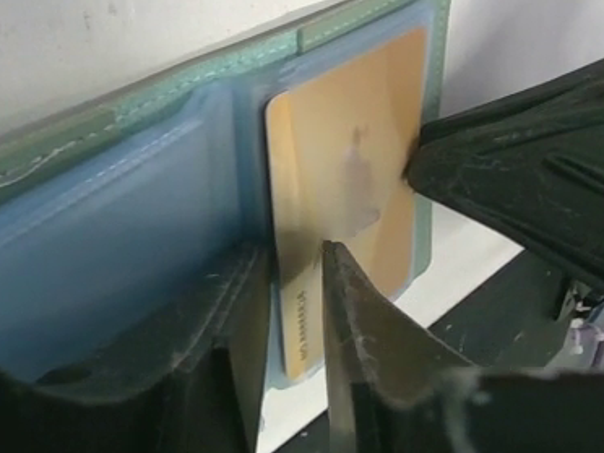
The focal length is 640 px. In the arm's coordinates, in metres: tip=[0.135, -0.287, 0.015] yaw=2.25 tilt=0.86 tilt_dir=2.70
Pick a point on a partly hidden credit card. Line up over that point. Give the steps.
Partly hidden credit card: pixel (341, 127)
Where the gripper would land: (283, 242)
Gap right in the image ≈ 0.021 m
Gap up in the image ≈ 0.023 m
Image right, in the arm's axes = (cos(yaw), sin(yaw)) = (cos(2.25), sin(2.25)) = (-0.628, 0.778)
Image up, in the arm's axes = (-sin(yaw), cos(yaw)) = (-0.778, -0.628)
Move = gap right * image right + gap up * image up = 0.021 * (-0.628, 0.778) + 0.023 * (-0.778, -0.628) = (-0.031, 0.002) m
New position = tip + move = (0.135, -0.287) + (-0.031, 0.002) = (0.104, -0.285) m
Length of the move = sqrt((-0.031)^2 + 0.002^2) = 0.031 m
Lined up already (within 0.02 m)? 0.031 >= 0.02, so no
